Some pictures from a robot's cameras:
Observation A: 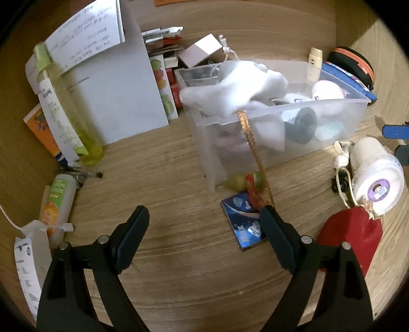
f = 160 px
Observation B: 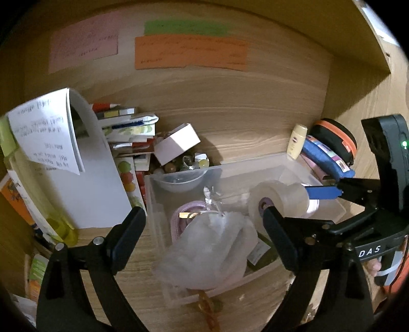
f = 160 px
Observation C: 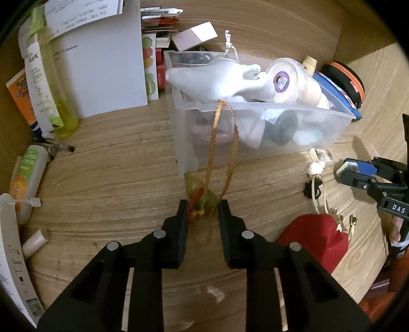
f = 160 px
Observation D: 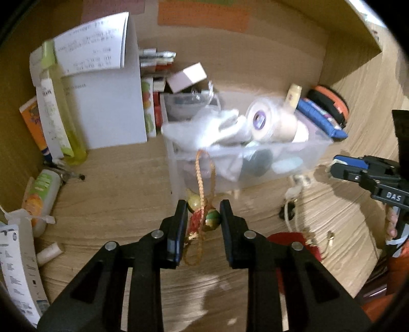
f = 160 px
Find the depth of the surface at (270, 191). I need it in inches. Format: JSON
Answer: {"estimate_in": 8.2}
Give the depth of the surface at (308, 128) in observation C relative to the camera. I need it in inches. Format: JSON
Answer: {"estimate_in": 5.5}
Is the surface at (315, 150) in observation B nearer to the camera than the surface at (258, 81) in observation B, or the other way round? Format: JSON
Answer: {"estimate": "surface at (258, 81) in observation B"}
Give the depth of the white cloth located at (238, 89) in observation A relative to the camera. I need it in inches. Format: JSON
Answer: {"estimate_in": 3.5}
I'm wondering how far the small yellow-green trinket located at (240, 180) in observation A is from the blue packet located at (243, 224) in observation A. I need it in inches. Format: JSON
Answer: {"estimate_in": 1.6}
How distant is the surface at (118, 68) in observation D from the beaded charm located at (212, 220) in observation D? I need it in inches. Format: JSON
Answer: {"estimate_in": 8.4}
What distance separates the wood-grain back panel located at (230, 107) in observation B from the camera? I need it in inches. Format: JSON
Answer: {"estimate_in": 11.9}
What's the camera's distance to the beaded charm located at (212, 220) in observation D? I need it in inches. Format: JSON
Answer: {"estimate_in": 4.1}
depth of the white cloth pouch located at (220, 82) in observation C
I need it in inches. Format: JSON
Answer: {"estimate_in": 3.6}
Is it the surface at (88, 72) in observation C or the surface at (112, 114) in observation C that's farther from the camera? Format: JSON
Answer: {"estimate": "surface at (112, 114) in observation C"}
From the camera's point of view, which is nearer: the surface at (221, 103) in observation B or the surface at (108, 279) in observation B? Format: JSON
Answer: {"estimate": "surface at (108, 279) in observation B"}
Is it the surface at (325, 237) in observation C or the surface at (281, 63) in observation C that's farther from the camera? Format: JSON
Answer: {"estimate": "surface at (281, 63) in observation C"}
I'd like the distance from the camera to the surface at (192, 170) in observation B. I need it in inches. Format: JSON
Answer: {"estimate_in": 8.6}
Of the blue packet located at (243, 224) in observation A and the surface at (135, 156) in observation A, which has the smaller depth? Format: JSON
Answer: {"estimate": "blue packet located at (243, 224) in observation A"}
